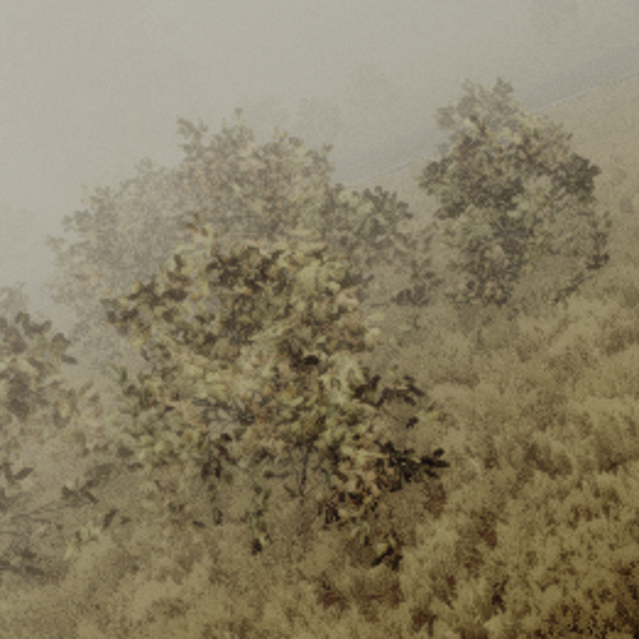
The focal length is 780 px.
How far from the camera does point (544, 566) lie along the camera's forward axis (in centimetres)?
548

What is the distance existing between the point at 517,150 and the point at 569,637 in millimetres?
5635

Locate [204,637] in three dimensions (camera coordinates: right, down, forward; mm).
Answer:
(-819, 2314, 6452)

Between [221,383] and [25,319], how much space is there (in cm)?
299

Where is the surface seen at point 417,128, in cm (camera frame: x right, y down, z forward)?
(385, -754, 2942)

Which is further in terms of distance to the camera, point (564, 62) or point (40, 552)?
point (564, 62)

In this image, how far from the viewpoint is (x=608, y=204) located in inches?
473

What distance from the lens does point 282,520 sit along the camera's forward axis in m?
7.88

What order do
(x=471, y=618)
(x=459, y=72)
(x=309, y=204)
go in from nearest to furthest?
(x=471, y=618)
(x=309, y=204)
(x=459, y=72)

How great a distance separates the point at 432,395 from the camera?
8572mm

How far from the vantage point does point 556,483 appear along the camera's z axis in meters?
6.62

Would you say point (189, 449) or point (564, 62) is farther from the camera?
point (564, 62)

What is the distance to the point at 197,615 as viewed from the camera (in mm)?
6414

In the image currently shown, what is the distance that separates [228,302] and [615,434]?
3528mm

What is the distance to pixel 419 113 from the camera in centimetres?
3187

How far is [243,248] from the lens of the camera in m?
7.21

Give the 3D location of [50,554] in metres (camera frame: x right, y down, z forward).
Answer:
(-2.73, 2.33, 8.93)

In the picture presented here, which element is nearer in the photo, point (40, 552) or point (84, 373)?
point (40, 552)

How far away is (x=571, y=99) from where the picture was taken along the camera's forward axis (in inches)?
901

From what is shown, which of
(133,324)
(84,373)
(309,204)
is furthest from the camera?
(84,373)

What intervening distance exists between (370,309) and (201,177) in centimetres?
332
